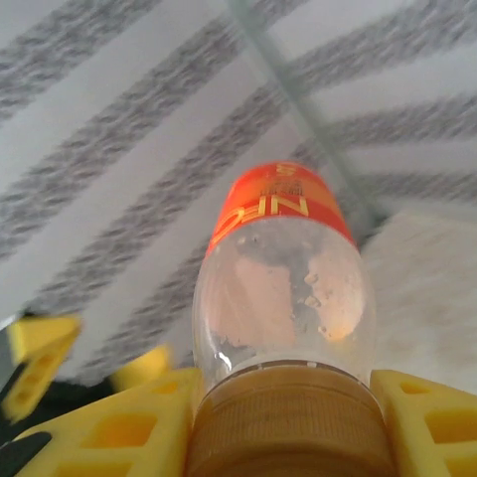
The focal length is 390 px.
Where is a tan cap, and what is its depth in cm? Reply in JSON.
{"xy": [277, 421], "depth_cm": 6.7}
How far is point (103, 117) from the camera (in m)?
0.60
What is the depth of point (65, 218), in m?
0.60
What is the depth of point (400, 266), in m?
0.71
